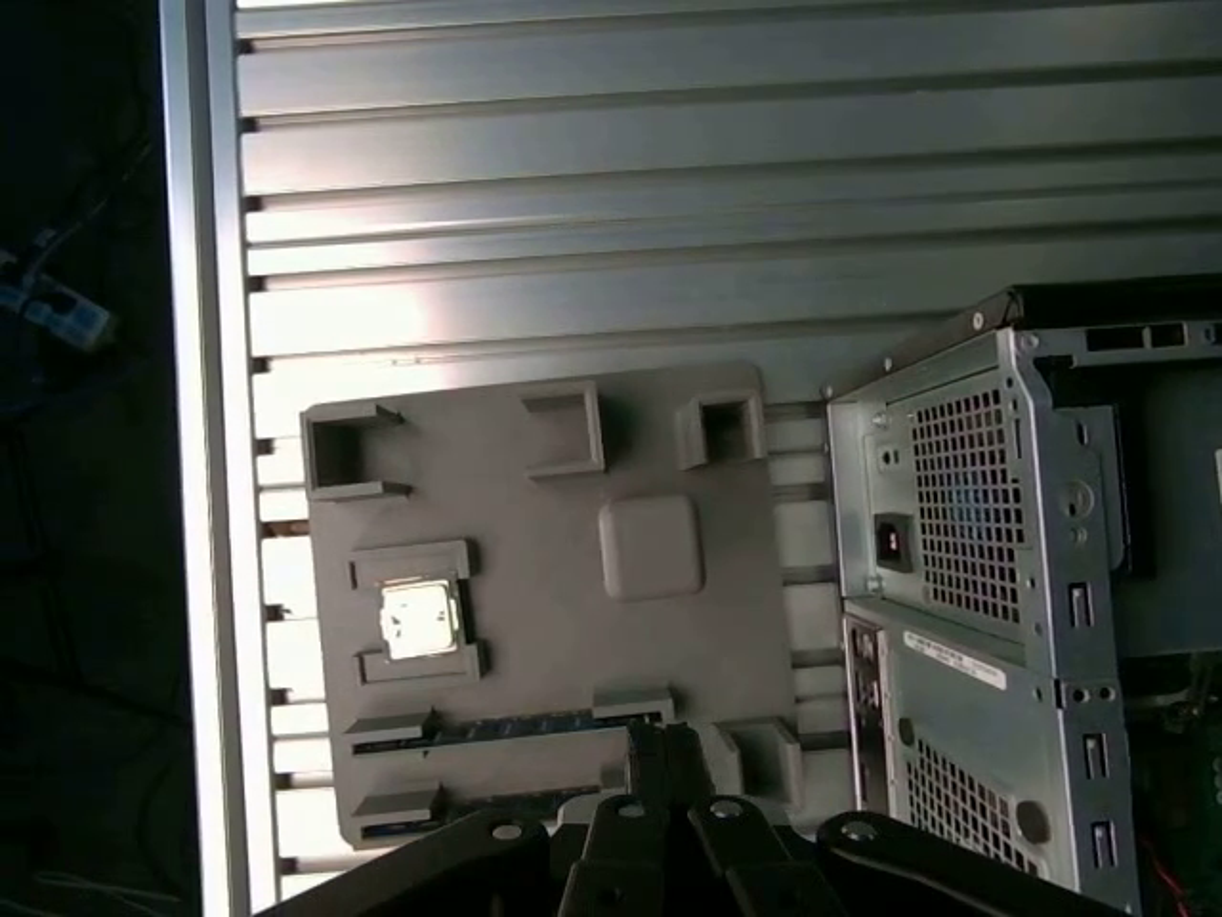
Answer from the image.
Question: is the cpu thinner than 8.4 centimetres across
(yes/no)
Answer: Yes

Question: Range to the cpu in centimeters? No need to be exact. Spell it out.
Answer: Thirty-four centimetres

